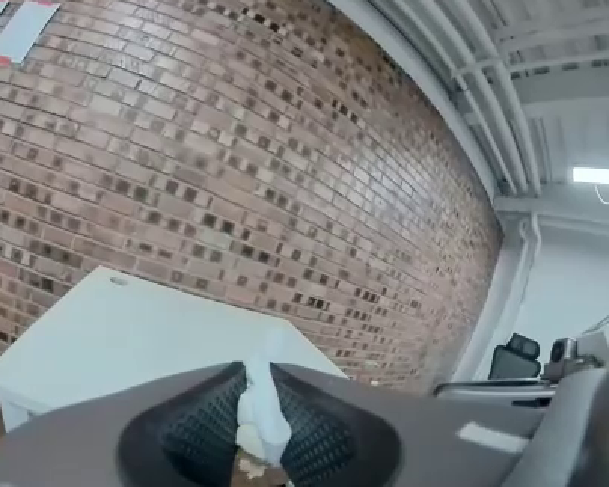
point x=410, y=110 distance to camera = 131.3 cm
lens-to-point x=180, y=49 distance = 61.0 cm
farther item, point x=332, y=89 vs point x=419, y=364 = point x=419, y=364
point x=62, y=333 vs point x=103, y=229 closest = point x=62, y=333
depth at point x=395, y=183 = 128.5 cm
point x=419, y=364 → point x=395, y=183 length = 161.3 cm
